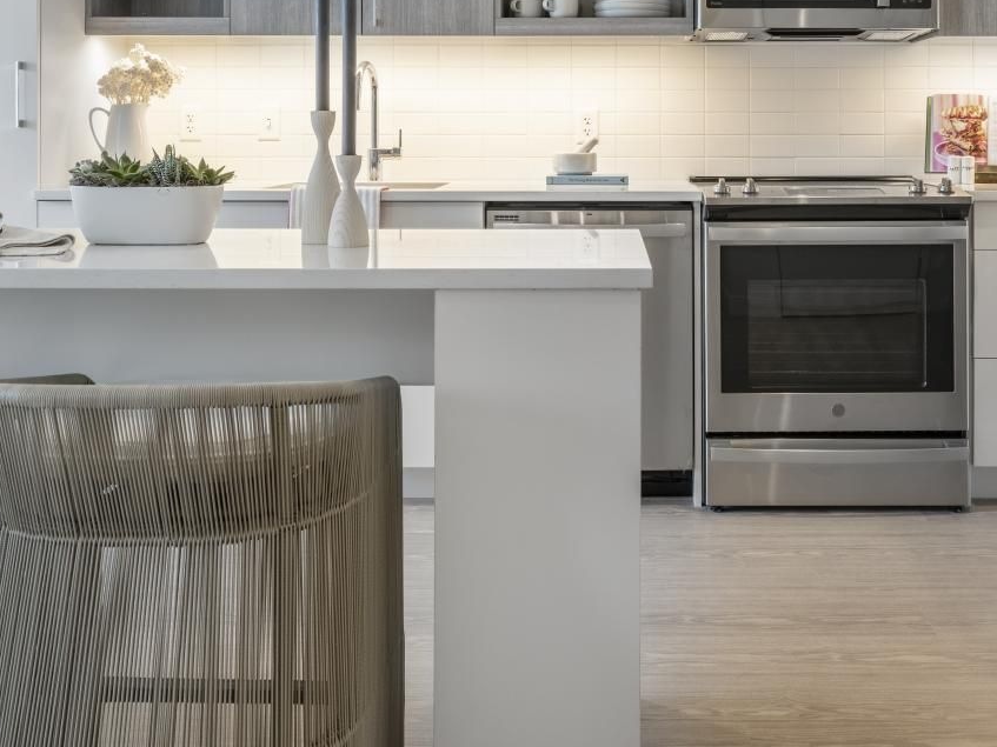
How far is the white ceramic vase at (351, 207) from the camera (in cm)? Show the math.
Edge pixels: (348, 155), (348, 248)
True span ~ 14.3 cm
Span in pixels = 248 - 155 = 93 px
Focal length ~ 1240 px
Depth = focal length * true span / span in pixels = 1240 * 14.3 / 93 = 190.7 cm
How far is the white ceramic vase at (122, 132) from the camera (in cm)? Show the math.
Edge pixels: (86, 123), (147, 123)
True span ~ 12.1 cm
Span in pixels = 147 - 86 = 61 px
Depth = focal length * true span / span in pixels = 1240 * 12.1 / 61 = 246.0 cm
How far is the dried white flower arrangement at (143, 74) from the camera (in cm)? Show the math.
Edge pixels: (114, 104), (161, 57)
True span ~ 18.9 cm
Span in pixels = sqrt((161 - 114)**2 + (104 - 57)**2) = 66 px
Depth = focal length * true span / span in pixels = 1240 * 18.9 / 66 = 355.1 cm
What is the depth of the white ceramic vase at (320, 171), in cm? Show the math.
Edge pixels: (330, 110), (314, 245)
True span ~ 21.9 cm
Span in pixels = sqrt((330 - 314)**2 + (245 - 110)**2) = 136 px
Depth = focal length * true span / span in pixels = 1240 * 21.9 / 136 = 199.7 cm
